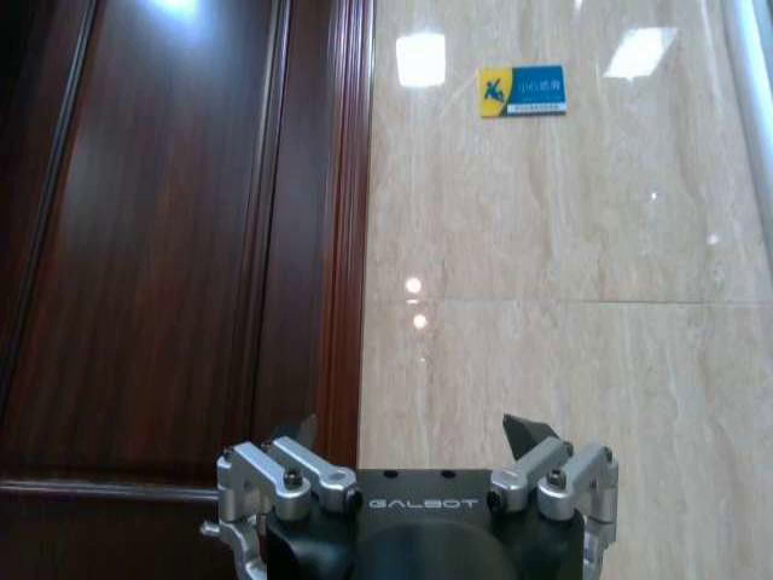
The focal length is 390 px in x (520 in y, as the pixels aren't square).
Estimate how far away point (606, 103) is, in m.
0.581
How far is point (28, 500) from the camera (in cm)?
63.4
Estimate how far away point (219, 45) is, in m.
0.807
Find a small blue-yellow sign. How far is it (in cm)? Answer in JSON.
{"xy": [516, 91], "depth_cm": 59.9}
